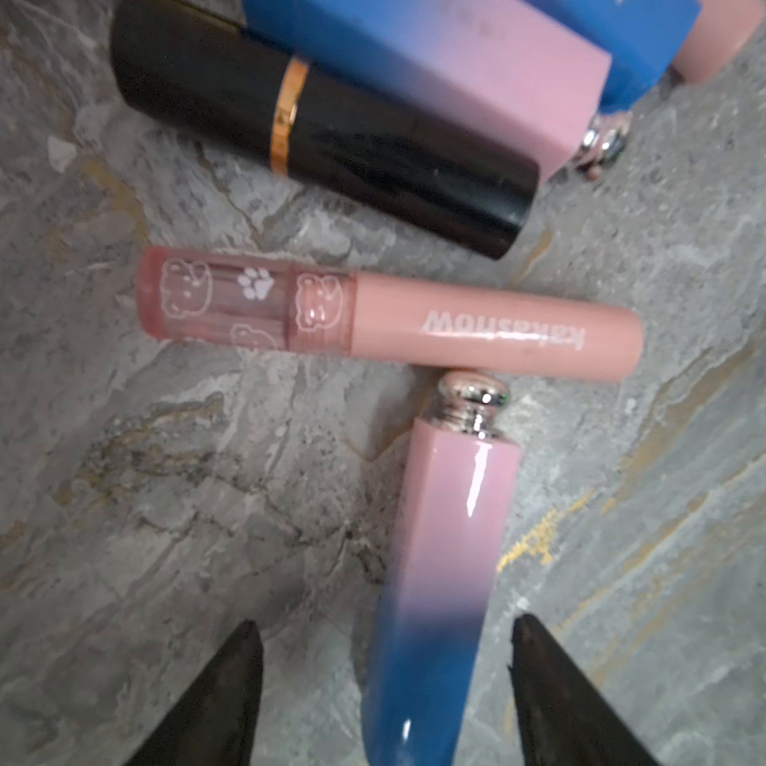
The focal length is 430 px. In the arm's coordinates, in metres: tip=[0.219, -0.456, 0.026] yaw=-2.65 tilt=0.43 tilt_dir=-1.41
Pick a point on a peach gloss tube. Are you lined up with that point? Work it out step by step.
Peach gloss tube: at (448, 324)
Going straight down, the gripper lands at: (387, 634)
Gap right in the picture ~ 0.011 m
Gap up in the picture ~ 0.063 m
Picture right, in the arm's axes = (cos(yaw), sin(yaw)) = (cos(-2.65), sin(-2.65)) = (-0.882, -0.472)
Picture up, in the arm's axes = (-sin(yaw), cos(yaw)) = (0.472, -0.882)
Move = gap right * picture right + gap up * picture up = 0.011 * (-0.882, -0.472) + 0.063 * (0.472, -0.882) = (0.020, -0.061) m
New position = tip + move = (0.219, -0.456) + (0.020, -0.061) = (0.239, -0.517) m
Distance to move = sqrt(0.020**2 + (-0.061)**2) = 0.064 m
Lined up (within 0.02 m)? 0.064 >= 0.02, so no
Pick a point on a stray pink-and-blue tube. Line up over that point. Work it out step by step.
Stray pink-and-blue tube: at (448, 531)
Going straight down, the gripper lands at: (387, 634)
Gap right in the picture ~ 0.011 m
Gap up in the picture ~ 0.025 m
Picture right, in the arm's axes = (cos(yaw), sin(yaw)) = (cos(-2.65), sin(-2.65)) = (-0.882, -0.472)
Picture up, in the arm's axes = (-sin(yaw), cos(yaw)) = (0.472, -0.882)
Move = gap right * picture right + gap up * picture up = 0.011 * (-0.882, -0.472) + 0.025 * (0.472, -0.882) = (0.002, -0.027) m
New position = tip + move = (0.219, -0.456) + (0.002, -0.027) = (0.221, -0.483) m
Distance to move = sqrt(0.002**2 + (-0.027)**2) = 0.027 m
Lined up before moving (within 0.02 m)? 0.027 >= 0.02, so no
